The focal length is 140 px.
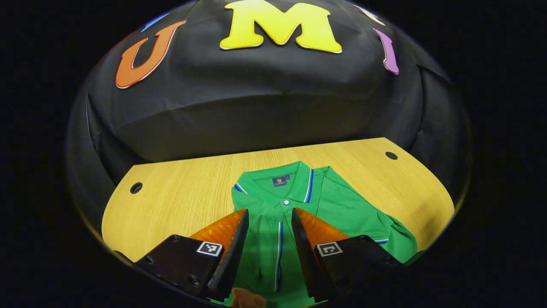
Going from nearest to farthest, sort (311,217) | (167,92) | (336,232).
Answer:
(336,232) → (311,217) → (167,92)

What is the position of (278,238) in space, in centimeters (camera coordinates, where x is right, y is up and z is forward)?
(0.8, -12.6, 15.4)

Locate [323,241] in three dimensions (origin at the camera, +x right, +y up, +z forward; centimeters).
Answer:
(3.8, -7.2, 7.8)

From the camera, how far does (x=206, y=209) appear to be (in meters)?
0.205

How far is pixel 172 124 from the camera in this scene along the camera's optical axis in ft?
0.979

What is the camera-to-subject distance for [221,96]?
27.9cm

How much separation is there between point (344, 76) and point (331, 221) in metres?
0.394

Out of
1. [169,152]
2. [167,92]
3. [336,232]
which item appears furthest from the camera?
[169,152]

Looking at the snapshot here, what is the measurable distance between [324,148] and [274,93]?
8.70 inches

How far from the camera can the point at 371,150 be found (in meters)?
0.359

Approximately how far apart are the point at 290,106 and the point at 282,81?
7.5cm

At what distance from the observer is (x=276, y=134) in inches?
14.45

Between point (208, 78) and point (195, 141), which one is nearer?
point (208, 78)

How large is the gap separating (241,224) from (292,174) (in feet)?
0.608

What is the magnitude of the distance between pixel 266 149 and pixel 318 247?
0.345m

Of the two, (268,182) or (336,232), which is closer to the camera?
(336,232)

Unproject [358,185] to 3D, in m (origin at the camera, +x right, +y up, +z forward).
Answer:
(0.176, -0.068, 0.235)

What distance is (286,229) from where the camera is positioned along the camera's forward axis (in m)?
0.168

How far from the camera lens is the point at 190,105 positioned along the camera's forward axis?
0.280 metres

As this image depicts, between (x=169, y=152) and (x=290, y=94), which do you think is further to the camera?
(x=169, y=152)

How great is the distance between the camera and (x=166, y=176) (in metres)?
0.282

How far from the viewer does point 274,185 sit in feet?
0.845

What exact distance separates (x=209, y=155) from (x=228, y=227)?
1.066ft
